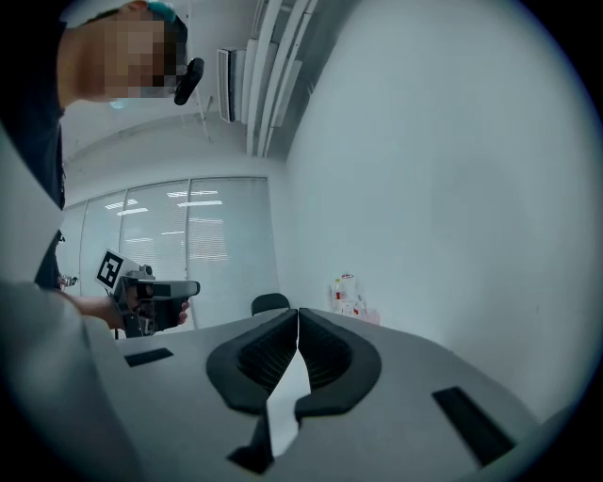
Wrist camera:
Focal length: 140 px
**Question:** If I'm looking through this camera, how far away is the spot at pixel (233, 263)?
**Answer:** 1.64m

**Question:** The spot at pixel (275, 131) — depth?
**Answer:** 2.11m

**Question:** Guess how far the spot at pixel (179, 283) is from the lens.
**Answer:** 0.18m

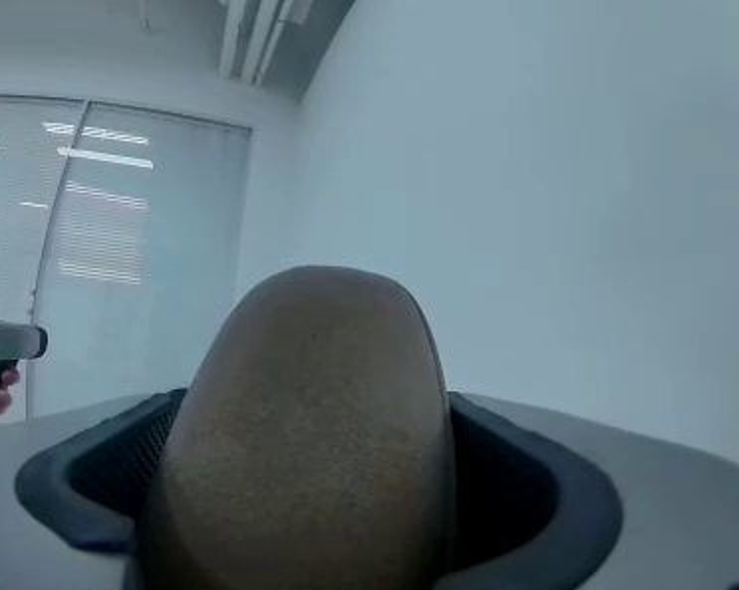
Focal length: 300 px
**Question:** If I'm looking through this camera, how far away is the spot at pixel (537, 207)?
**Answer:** 0.42m

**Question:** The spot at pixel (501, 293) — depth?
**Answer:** 0.47m

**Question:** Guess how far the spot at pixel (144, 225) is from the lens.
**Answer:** 1.34m

